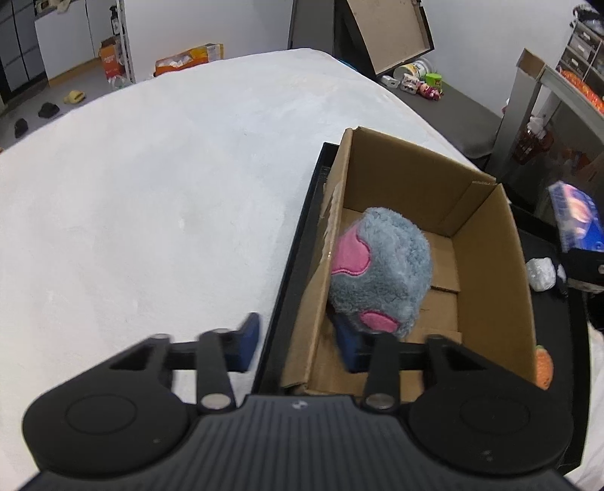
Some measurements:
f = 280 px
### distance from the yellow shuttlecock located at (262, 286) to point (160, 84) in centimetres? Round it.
yellow shuttlecock not found

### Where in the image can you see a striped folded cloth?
not in frame

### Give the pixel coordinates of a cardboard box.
(487, 241)

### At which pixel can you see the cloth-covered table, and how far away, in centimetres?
(150, 181), 29 cm

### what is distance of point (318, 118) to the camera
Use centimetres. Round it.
40 cm

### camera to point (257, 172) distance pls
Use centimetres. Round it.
32 cm

